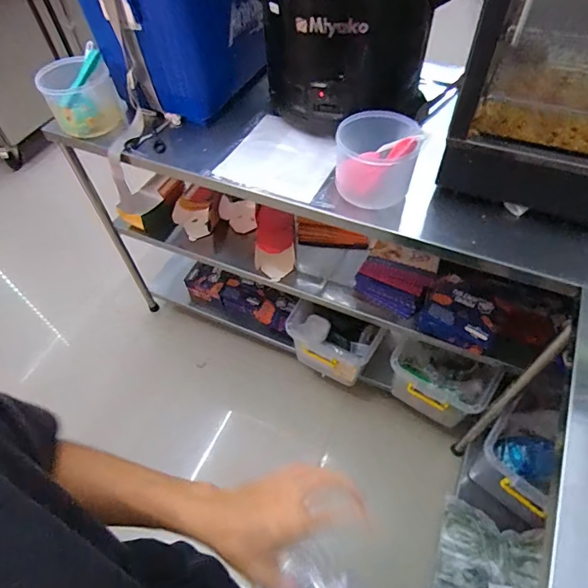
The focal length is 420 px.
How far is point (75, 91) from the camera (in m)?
0.993
